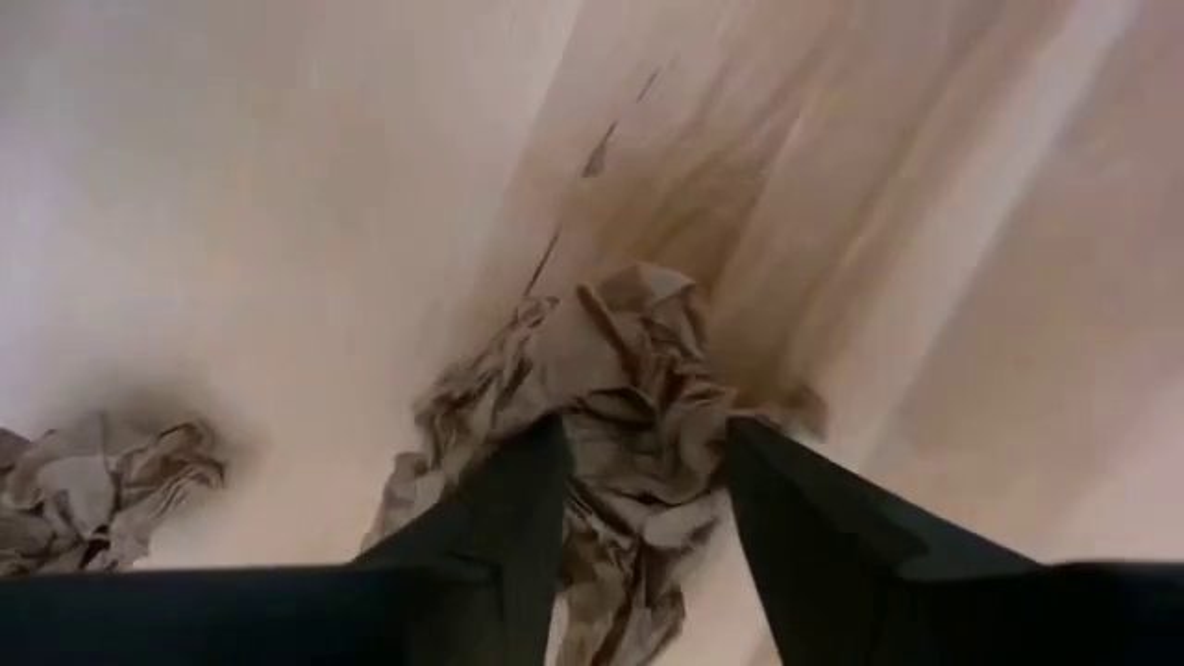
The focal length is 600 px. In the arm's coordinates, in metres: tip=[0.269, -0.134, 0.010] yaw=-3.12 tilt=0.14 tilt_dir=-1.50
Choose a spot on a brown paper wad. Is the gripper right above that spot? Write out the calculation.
Brown paper wad: at (620, 400)
Where the gripper would land: (652, 443)
Gap right in the picture ~ -0.006 m
Gap up in the picture ~ 0.008 m
Picture right, in the arm's axes = (cos(yaw), sin(yaw)) = (cos(-3.12), sin(-3.12)) = (-1.000, -0.022)
Picture up, in the arm's axes = (-sin(yaw), cos(yaw)) = (0.022, -1.000)
Move = gap right * picture right + gap up * picture up = -0.006 * (-1.000, -0.022) + 0.008 * (0.022, -1.000) = (0.006, -0.008) m
New position = tip + move = (0.269, -0.134) + (0.006, -0.008) = (0.275, -0.142) m
Distance to move = sqrt(0.006**2 + (-0.008)**2) = 0.010 m
Lined up (within 0.02 m)? 0.010 < 0.02, so yes
